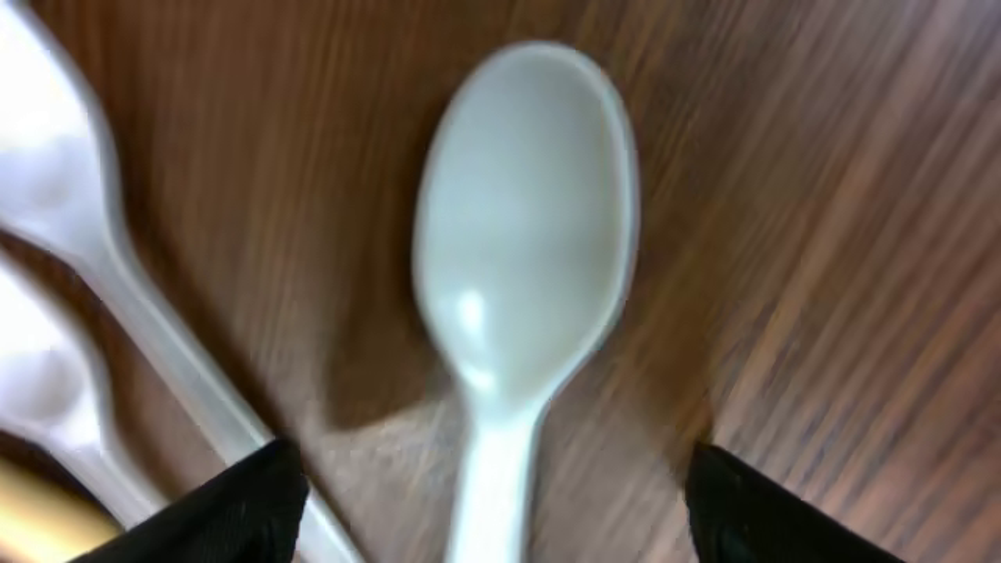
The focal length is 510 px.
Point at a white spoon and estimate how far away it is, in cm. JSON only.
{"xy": [529, 197], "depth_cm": 7.5}
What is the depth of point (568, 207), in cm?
7.5
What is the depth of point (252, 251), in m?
0.094
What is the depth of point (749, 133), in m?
0.077
